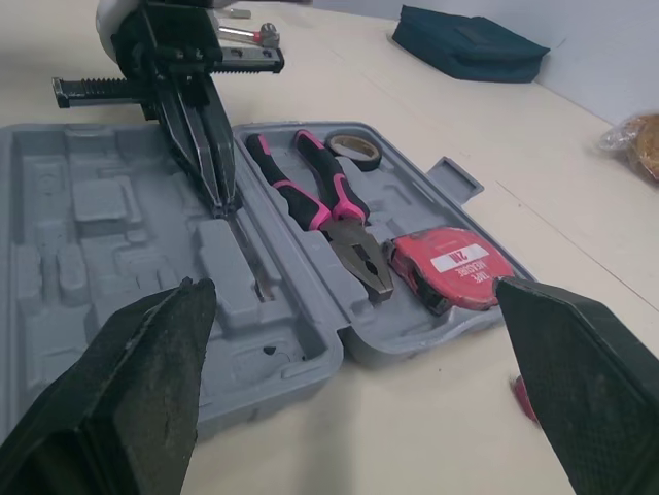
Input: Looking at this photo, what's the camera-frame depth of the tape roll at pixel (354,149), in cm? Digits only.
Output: 31.6
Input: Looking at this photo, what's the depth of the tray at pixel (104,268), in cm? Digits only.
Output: 17.2
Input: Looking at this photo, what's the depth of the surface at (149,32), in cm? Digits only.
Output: 20.2
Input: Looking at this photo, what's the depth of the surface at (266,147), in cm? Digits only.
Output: 26.9
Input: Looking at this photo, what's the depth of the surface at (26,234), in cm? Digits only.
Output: 18.0
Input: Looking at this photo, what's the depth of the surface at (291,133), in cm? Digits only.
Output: 29.8
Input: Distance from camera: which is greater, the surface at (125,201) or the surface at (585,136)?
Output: surface at (585,136)
